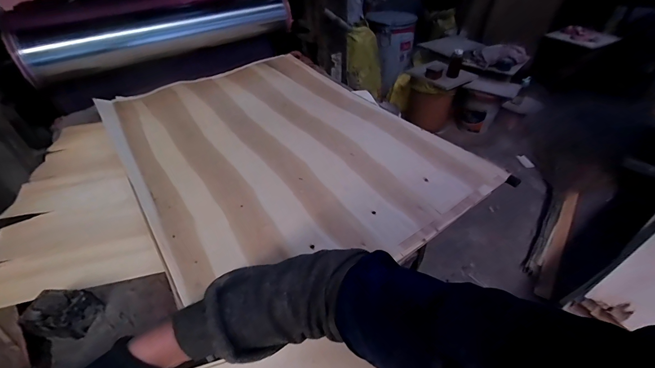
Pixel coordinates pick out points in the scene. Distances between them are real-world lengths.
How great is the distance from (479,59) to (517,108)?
0.505m

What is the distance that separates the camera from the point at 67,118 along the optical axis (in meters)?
1.285

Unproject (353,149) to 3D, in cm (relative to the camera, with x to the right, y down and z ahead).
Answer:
(8.5, -11.2, 97.4)

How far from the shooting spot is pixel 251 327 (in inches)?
12.19

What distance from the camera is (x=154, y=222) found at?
2.537ft

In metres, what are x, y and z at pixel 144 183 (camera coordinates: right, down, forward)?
(-0.547, -0.002, 0.908)

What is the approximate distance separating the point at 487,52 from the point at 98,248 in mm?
2756

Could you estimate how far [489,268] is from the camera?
1.620 meters

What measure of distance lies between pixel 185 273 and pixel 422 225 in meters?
0.557

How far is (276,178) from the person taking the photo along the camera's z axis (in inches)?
35.60

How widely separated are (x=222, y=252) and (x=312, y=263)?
1.479 ft

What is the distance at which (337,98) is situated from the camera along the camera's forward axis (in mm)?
1301

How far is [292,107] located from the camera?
122.5 cm

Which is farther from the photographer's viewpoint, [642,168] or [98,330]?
[642,168]

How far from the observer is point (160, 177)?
928 millimetres

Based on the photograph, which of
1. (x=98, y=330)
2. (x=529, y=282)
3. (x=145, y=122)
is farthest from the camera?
(x=529, y=282)

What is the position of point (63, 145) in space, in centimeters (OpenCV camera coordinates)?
(-99.9, -14.7, 114.5)

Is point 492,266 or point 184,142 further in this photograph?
point 492,266

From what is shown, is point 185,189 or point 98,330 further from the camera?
point 185,189

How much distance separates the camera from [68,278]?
27.84 inches

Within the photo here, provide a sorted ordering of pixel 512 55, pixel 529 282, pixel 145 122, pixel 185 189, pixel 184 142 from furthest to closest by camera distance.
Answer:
1. pixel 512 55
2. pixel 529 282
3. pixel 145 122
4. pixel 184 142
5. pixel 185 189

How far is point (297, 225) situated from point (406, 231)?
0.266 metres

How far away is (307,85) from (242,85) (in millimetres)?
291
